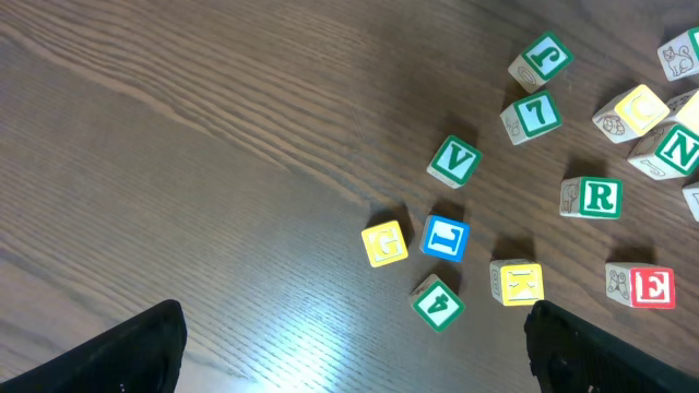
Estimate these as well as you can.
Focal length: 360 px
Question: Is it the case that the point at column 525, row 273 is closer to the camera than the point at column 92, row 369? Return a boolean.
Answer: False

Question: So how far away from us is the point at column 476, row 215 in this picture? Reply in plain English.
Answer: 300 millimetres.

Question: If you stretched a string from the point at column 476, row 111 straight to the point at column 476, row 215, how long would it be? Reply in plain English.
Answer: About 89 millimetres apart.

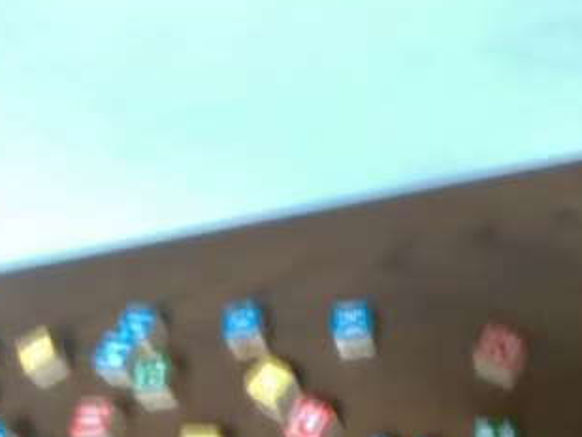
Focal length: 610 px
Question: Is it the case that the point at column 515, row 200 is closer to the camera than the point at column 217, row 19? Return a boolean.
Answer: False

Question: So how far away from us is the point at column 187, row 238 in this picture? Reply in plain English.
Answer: 677 millimetres.

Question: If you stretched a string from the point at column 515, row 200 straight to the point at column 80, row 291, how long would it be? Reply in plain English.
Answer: About 457 millimetres apart.

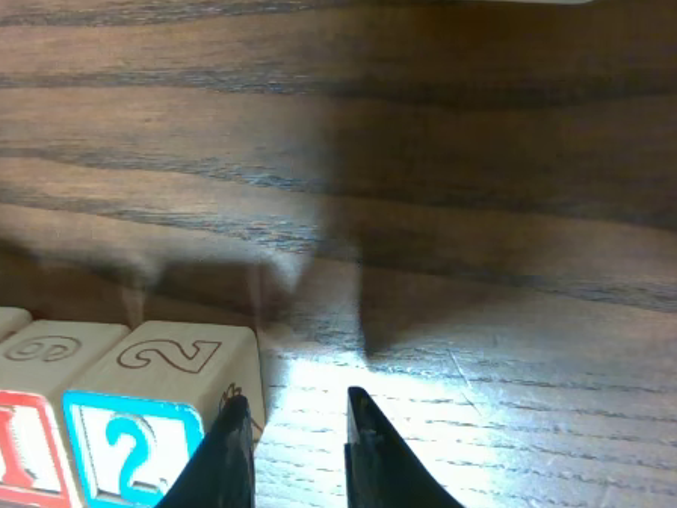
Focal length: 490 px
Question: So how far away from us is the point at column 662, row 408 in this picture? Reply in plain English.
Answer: 100 millimetres.

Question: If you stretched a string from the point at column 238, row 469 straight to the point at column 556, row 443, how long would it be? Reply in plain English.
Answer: About 68 millimetres apart.

